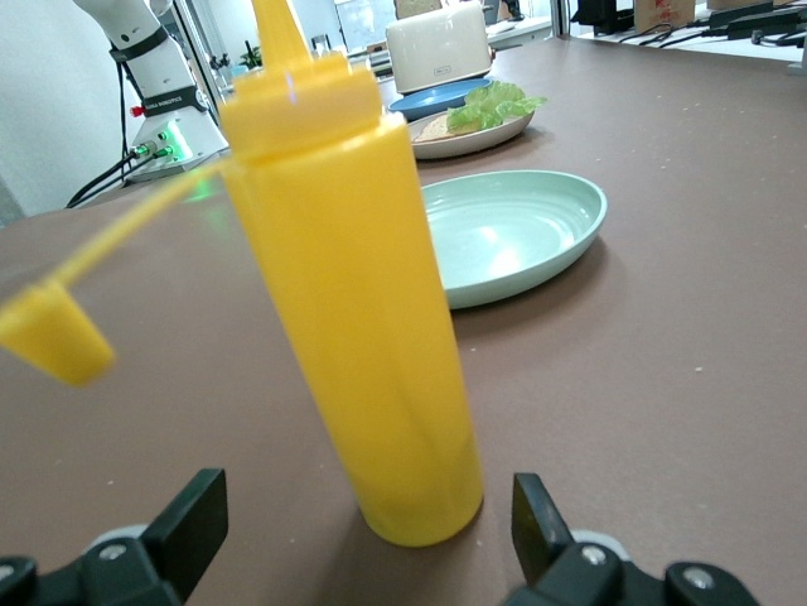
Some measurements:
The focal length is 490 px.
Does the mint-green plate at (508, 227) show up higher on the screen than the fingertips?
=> Yes.
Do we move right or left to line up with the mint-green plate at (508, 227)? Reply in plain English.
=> Aligning the TCP with the mint-green plate requires a shift to the right.
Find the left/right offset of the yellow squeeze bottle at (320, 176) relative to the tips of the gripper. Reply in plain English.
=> The TCP must translate sideways to align with the yellow squeeze bottle, by 0.8 centimetres to the left.
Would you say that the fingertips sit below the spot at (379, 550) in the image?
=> No.
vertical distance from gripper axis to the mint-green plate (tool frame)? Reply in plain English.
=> To line the gripper up with the mint-green plate in its own frame, it must move 9.3 centimetres up.
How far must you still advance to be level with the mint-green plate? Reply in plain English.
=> Only counting the approach direction, the mint-green plate is forward of the fingertip plane by 21.4 centimetres.
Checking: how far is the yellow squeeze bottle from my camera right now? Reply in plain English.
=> The z-distance from the camera to the yellow squeeze bottle is 10.2 centimetres.
